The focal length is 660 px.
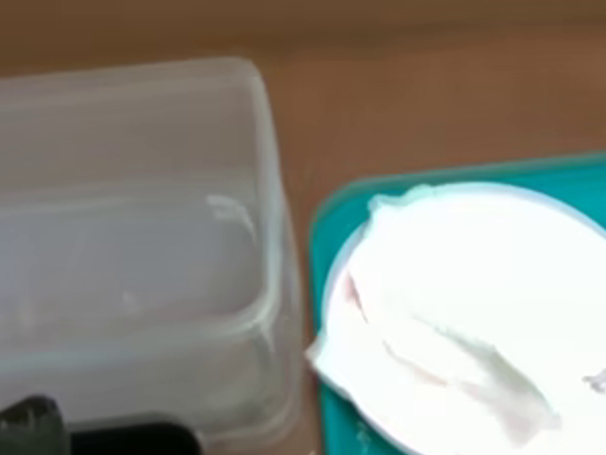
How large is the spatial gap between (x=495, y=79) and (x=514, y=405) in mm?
292

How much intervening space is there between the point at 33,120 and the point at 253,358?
8.33 inches

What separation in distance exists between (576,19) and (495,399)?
1.259 feet

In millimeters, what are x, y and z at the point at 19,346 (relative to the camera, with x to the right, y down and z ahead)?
(-162, 69, 405)

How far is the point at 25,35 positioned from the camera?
1.904 feet

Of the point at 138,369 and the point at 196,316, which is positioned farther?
the point at 196,316

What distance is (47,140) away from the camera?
1.387 ft

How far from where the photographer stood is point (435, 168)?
1.538 ft

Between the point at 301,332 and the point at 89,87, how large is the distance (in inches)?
7.40

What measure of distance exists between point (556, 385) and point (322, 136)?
0.26 m

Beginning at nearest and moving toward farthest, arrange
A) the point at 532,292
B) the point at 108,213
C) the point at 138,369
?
1. the point at 138,369
2. the point at 532,292
3. the point at 108,213

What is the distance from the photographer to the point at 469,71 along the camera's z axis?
53.9cm

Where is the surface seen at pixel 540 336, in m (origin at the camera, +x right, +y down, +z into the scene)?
(0.134, 0.062, 0.359)

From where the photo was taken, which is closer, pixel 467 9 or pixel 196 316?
pixel 196 316

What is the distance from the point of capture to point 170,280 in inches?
16.67

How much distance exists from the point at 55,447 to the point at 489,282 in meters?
0.33

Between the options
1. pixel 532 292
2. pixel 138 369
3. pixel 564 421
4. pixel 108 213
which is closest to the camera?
pixel 138 369

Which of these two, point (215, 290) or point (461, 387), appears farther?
point (215, 290)

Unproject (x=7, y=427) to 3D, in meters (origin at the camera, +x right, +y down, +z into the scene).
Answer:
(-0.036, 0.025, 0.087)

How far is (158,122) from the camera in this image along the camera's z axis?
41.7 cm

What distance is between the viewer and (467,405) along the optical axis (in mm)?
344

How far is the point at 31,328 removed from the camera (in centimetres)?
41.2

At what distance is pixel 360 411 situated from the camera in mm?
337
